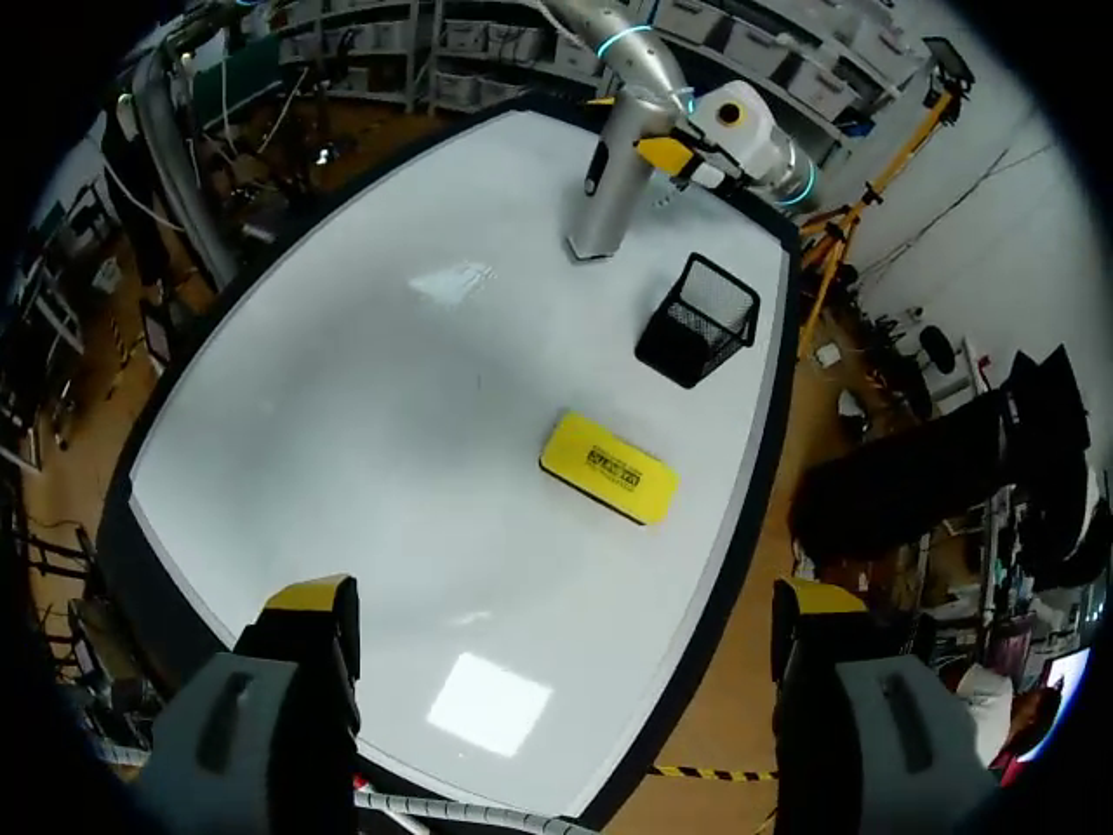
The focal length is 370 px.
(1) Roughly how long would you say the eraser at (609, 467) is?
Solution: 11.2 centimetres
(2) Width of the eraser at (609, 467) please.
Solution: 5.2 centimetres
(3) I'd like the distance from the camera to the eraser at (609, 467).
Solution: 28.5 centimetres
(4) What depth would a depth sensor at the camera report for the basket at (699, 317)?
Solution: 26.8 centimetres
